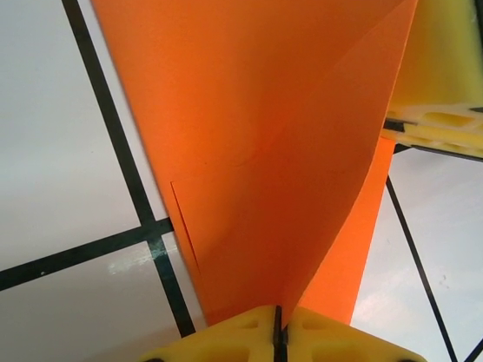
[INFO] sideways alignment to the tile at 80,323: left 1.8 inches
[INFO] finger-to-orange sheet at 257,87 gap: 3.0 inches
